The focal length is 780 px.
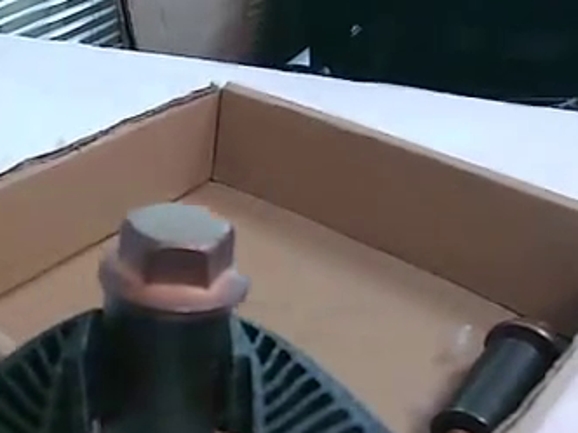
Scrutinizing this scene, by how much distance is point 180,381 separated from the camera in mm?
111

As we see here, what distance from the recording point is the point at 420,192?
10.73 inches

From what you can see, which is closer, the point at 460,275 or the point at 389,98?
the point at 460,275

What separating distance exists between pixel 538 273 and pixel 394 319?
4.6cm

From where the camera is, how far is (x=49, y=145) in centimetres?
36.0

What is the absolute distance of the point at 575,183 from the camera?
0.344 metres

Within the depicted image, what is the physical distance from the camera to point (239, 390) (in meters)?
0.114

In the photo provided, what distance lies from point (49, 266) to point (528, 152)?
0.221 meters

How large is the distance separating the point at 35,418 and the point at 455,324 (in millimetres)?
181

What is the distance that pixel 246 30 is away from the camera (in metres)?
1.365

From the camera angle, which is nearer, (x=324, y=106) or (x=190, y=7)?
(x=324, y=106)

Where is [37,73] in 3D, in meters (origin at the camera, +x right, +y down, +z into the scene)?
(-0.144, -0.082, 0.438)

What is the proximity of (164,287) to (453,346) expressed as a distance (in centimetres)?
15.7

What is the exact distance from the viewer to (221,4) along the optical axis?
127.0 centimetres

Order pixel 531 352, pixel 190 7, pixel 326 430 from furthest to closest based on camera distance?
pixel 190 7, pixel 531 352, pixel 326 430

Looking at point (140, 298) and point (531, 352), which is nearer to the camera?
point (140, 298)

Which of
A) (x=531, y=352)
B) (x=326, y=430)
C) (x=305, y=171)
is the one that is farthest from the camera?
(x=305, y=171)

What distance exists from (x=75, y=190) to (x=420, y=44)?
1.825 ft

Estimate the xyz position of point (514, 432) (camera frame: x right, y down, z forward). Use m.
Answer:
(0.051, 0.050, 0.188)

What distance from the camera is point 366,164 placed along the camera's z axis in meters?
0.282

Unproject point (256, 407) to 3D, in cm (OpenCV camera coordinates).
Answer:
(-0.4, 2.5, 10.0)

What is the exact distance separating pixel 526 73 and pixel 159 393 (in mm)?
675

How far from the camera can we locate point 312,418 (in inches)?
3.93
